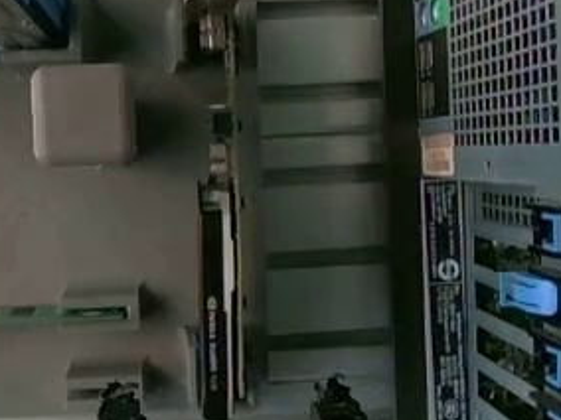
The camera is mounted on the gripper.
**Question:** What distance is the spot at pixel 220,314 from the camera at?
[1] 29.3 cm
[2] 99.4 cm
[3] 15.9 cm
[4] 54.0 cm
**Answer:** 1

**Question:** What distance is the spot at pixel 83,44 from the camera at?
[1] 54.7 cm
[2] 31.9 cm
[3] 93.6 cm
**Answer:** 2

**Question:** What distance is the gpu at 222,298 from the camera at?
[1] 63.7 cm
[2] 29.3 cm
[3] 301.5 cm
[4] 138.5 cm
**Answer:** 2

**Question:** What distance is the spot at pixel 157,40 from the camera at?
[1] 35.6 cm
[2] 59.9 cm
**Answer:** 1

